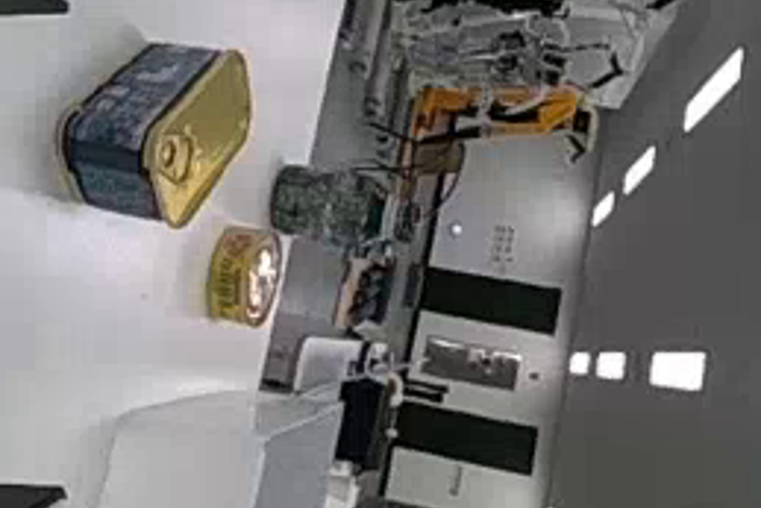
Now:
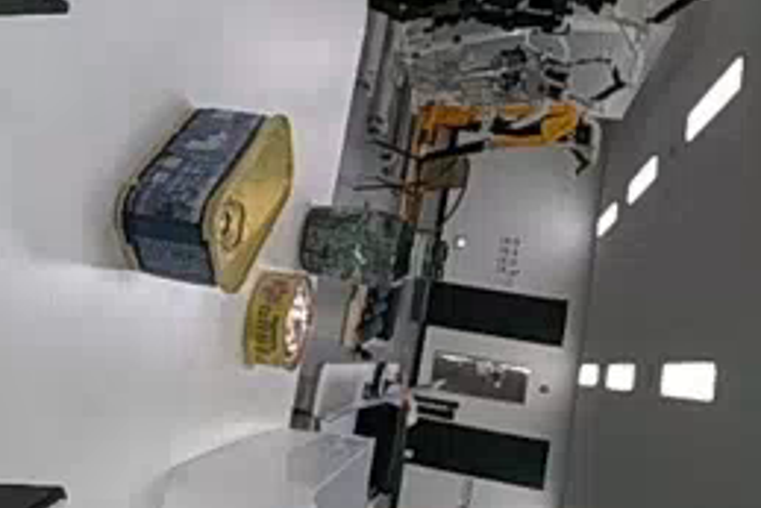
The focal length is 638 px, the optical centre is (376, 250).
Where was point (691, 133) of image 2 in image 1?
[690, 123]
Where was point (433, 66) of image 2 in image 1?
[432, 48]
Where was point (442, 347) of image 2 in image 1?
[434, 333]
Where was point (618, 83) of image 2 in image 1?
[616, 70]
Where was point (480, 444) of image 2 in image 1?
[469, 429]
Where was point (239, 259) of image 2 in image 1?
[188, 195]
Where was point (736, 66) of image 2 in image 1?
[735, 57]
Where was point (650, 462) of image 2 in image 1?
[637, 450]
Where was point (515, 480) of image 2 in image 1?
[504, 465]
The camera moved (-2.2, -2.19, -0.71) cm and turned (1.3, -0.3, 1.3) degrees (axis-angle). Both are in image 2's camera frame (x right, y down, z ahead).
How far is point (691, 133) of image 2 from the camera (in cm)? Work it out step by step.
Same point in image 1: (690, 123)
Lens distortion: small
Corrected for the turn = (690, 123) rotated by (-1.3, 0.3, -1.3) degrees = (690, 131)
Disparity in y = 131 − 133 = -2 px, too small to triangulate
Estimated depth ≈ 563.2 cm
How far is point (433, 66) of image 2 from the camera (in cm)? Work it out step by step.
Same point in image 1: (432, 48)
Lens distortion: small
Corrected for the turn = (432, 48) rotated by (-1.3, 0.3, -1.3) degrees = (431, 62)
Disparity in y = 62 − 66 = -4 px, too small to triangulate
Estimated depth ≈ 438.4 cm
